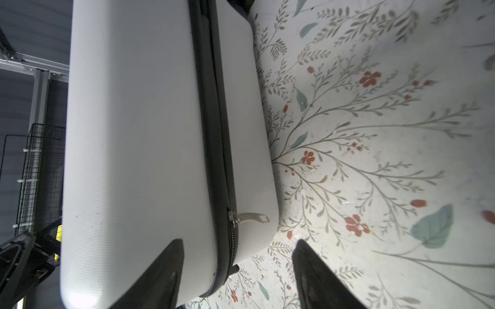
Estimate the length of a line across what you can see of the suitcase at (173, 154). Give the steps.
Real span ≈ 19.1 cm
Edge pixels: (65, 154), (269, 154)
Span in pixels = 269 - 65 = 204 px
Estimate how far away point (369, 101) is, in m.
0.157
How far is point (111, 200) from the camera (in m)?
0.108
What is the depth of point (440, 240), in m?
0.121
